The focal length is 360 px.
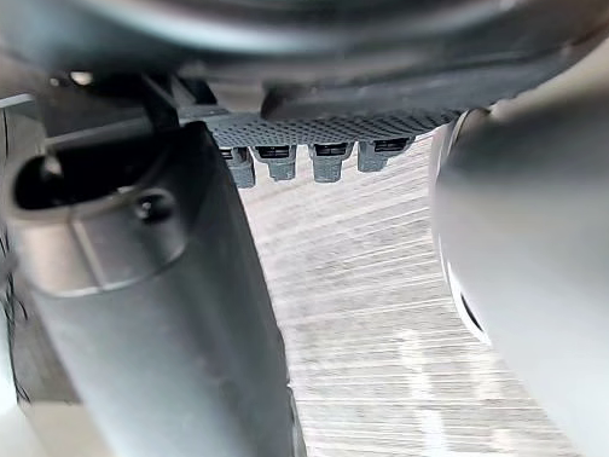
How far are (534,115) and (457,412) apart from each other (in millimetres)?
699

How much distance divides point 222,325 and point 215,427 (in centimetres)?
1.8

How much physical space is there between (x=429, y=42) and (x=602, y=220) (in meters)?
0.121

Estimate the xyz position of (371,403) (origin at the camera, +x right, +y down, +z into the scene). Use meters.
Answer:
(0.147, 0.386, 0.793)

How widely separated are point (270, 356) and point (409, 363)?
74.2cm

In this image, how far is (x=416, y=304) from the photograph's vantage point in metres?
0.702

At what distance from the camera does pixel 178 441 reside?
6.0 centimetres

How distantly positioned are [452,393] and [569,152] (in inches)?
26.71

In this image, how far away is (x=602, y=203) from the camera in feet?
0.440

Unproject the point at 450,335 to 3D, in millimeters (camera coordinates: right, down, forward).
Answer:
(273, 202, 684)

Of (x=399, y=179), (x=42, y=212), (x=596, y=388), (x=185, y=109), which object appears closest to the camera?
(x=42, y=212)

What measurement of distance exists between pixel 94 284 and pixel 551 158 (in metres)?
0.177

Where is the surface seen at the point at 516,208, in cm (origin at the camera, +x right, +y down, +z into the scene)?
(9.9, -0.9, 17.4)

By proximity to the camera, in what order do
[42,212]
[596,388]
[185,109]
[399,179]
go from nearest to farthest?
[42,212] → [185,109] → [596,388] → [399,179]

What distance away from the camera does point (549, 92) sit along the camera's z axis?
0.590 ft

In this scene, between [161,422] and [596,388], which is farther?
[596,388]

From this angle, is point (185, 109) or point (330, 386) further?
point (330, 386)

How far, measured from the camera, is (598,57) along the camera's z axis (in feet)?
0.575

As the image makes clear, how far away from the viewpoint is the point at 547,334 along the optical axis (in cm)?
15.1

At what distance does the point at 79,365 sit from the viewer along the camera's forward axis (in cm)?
5.4

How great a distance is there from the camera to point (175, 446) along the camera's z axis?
6.0cm

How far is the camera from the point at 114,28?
0.048 metres

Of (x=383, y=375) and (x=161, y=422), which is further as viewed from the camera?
(x=383, y=375)
